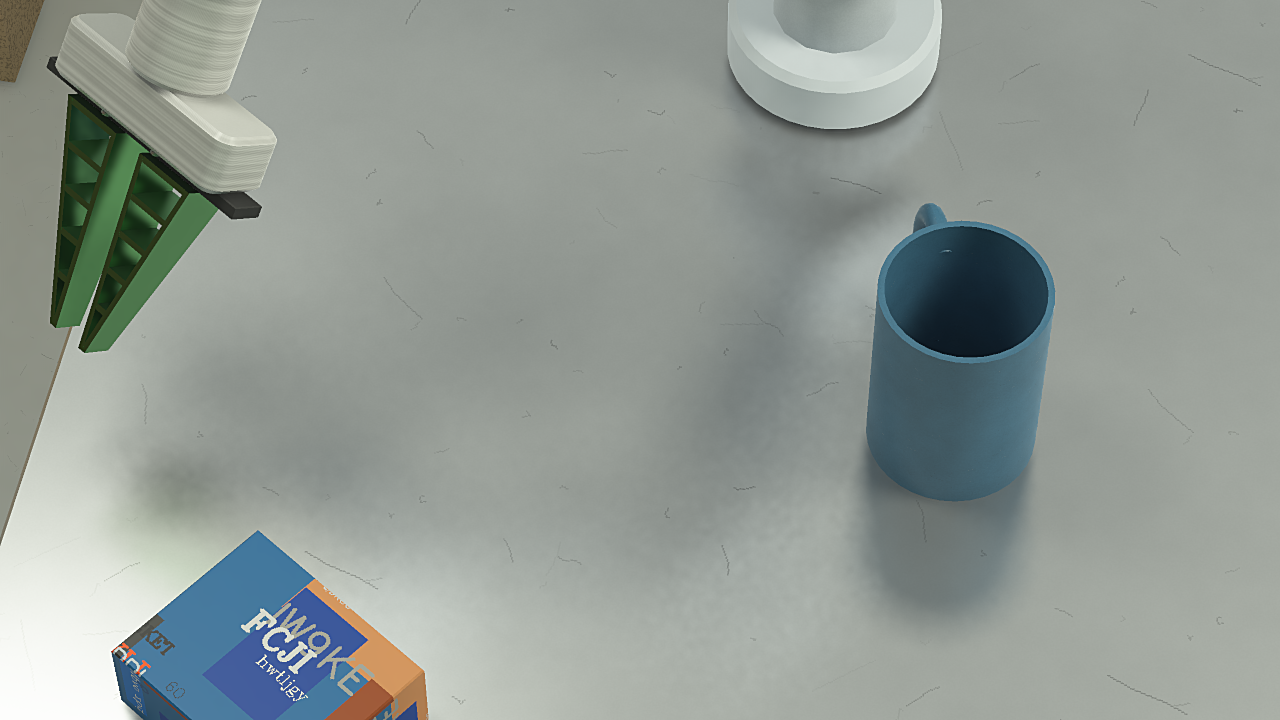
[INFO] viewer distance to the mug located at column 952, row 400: 1.72 m
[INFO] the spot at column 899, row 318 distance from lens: 1.77 m
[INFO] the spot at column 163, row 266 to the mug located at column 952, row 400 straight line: 0.35 m
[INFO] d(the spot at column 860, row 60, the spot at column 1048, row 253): 0.13 m
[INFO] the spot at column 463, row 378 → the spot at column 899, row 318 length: 0.21 m
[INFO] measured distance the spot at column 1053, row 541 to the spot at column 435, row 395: 0.29 m
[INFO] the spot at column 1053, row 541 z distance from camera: 1.77 m
